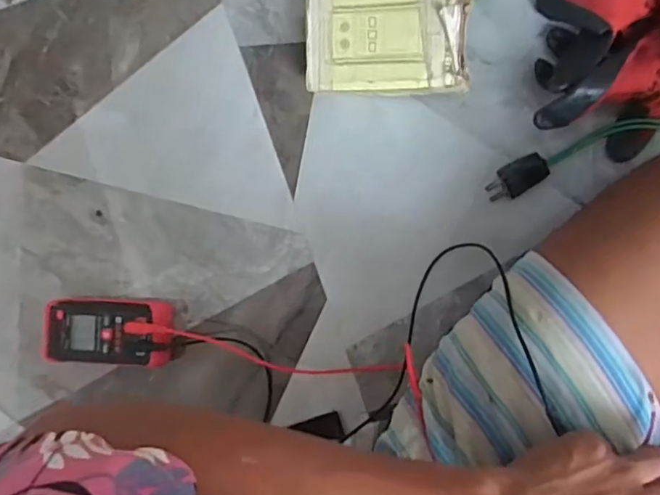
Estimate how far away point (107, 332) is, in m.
0.503
